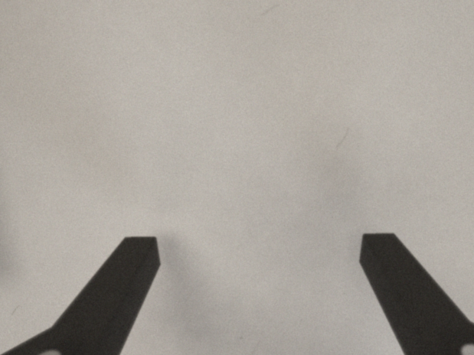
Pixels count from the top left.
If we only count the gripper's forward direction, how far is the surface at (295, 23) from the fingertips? about 0.5 inches
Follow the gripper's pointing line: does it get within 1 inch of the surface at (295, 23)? no
